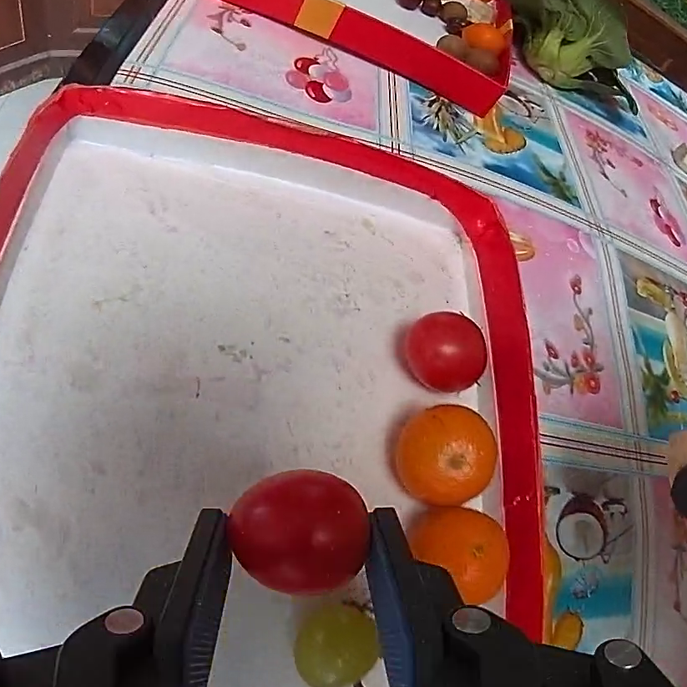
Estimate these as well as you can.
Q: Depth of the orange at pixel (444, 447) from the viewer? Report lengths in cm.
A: Roughly 16.2 cm
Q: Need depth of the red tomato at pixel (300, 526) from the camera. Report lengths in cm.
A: Roughly 10.5 cm
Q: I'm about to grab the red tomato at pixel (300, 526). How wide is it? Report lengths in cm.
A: Roughly 3.1 cm
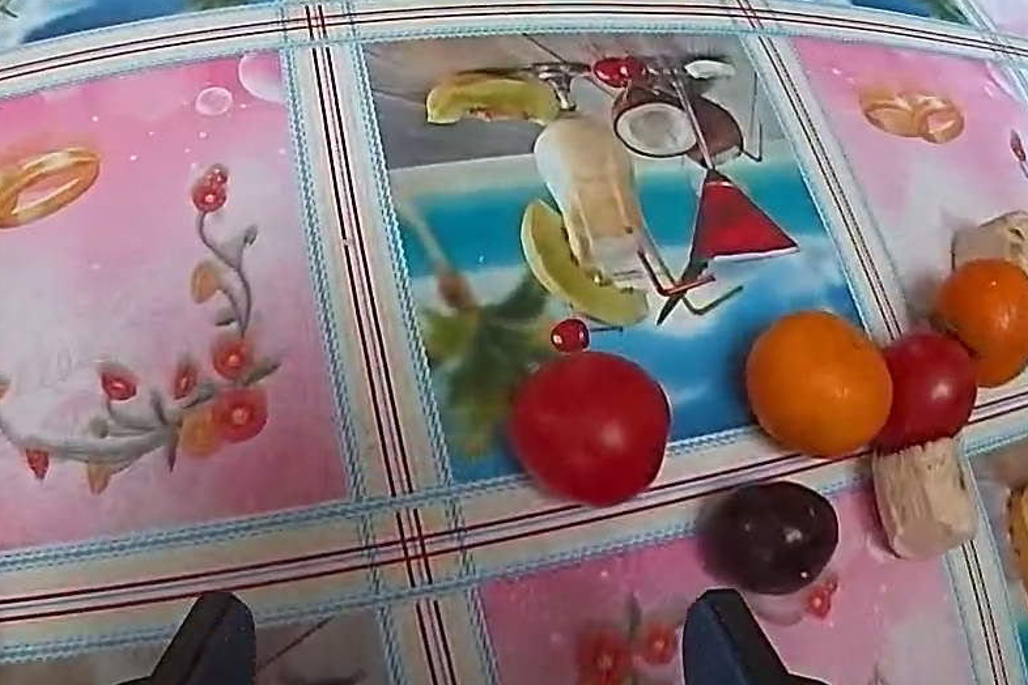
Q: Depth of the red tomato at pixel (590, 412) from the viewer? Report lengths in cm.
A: Roughly 15.6 cm
